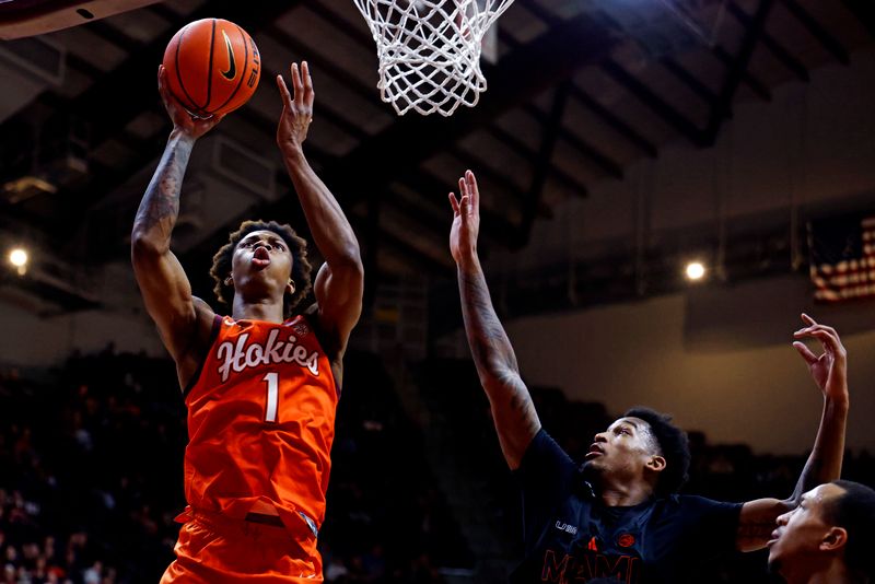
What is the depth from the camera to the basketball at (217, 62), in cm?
328.6
